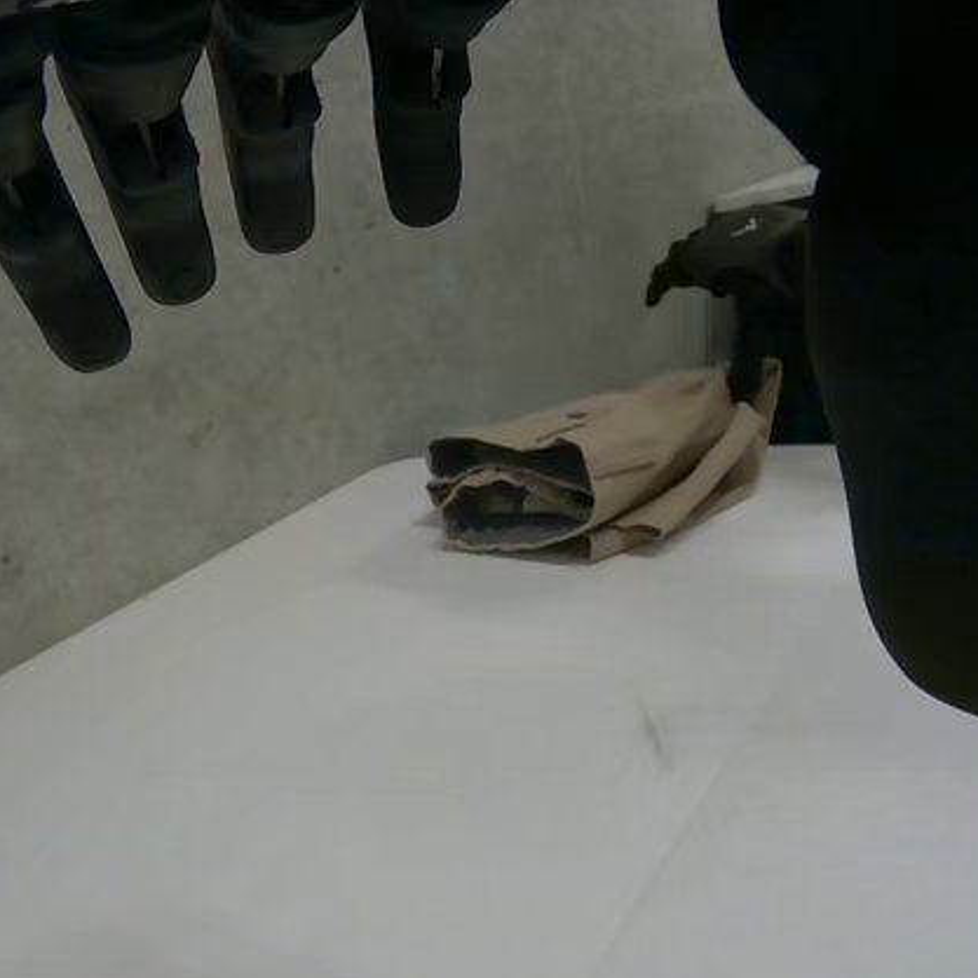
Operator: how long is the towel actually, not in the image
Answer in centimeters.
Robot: Measured along its longest side, the towel is about 24.6 centimetres.
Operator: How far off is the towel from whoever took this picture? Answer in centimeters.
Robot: The distance between the camera and the towel comes out to 59.3 centimetres.
